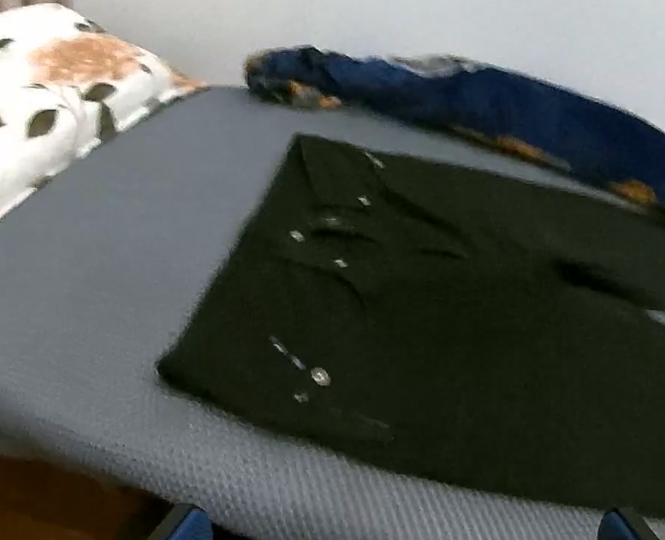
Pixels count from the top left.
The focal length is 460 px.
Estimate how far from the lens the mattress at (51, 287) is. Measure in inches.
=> Close to 13.8 inches.
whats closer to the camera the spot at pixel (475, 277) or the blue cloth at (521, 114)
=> The spot at pixel (475, 277), by the look of it.
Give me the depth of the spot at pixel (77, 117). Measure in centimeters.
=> Looks like 51.6 centimeters.
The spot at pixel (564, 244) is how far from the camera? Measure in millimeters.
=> It's roughly 448 millimeters from the lens.
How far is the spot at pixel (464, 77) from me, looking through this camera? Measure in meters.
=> Depth: 0.588 meters.
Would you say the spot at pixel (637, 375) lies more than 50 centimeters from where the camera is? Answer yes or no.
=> No.
